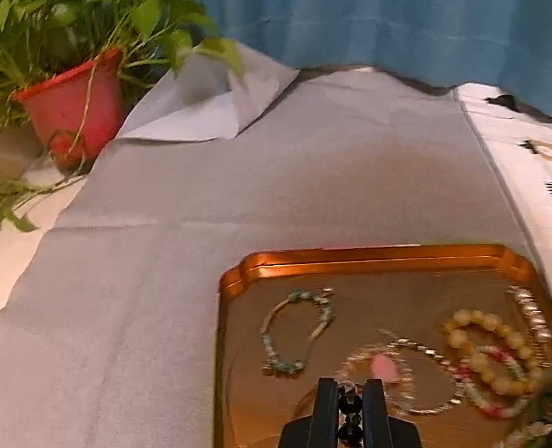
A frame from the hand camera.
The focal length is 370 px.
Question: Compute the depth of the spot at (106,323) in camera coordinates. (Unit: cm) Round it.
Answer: Roughly 27 cm

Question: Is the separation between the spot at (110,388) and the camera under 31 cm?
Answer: Yes

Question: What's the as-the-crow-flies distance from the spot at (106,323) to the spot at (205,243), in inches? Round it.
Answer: Roughly 4 in

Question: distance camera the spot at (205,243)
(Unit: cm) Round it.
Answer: Roughly 32 cm

